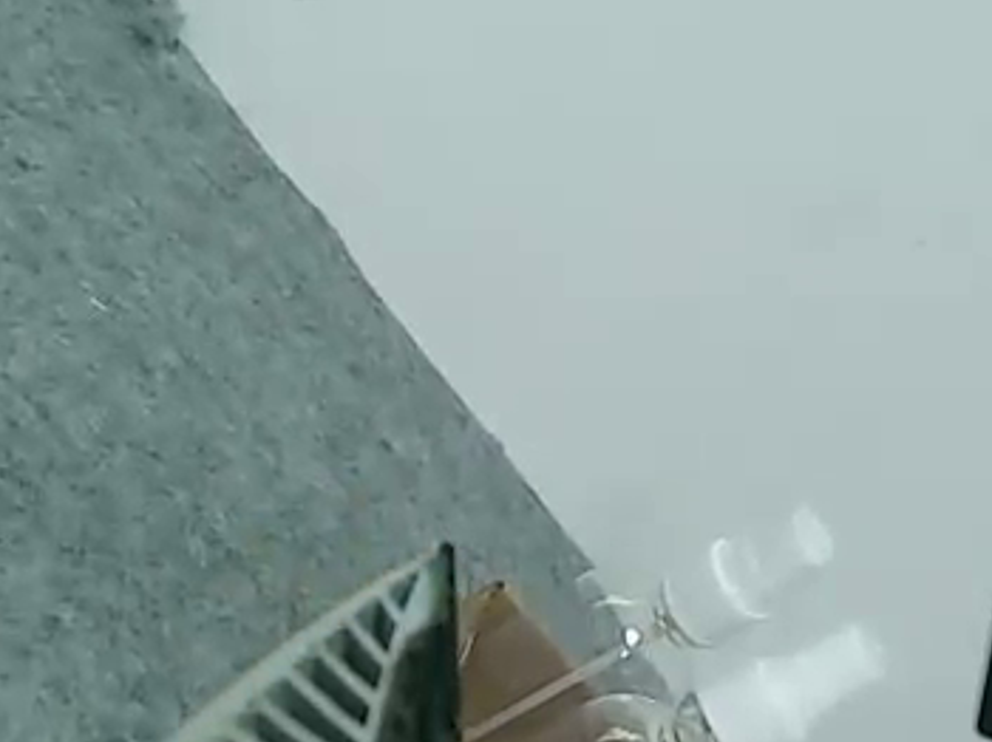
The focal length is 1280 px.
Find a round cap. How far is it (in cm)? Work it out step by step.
Position in the image: (763, 709)
Endpoints: (718, 738), (872, 636)
Span in pixels = sqrt((872 - 718)**2 + (738 - 636)**2) = 185 px
Physical span ~ 4.0 cm
Distance = focal length * physical span / span in pixels = 1280 * 4.0 / 185 = 27.7 cm
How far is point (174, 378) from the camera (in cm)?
36.4
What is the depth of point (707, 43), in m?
0.445
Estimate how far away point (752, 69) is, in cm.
44.6
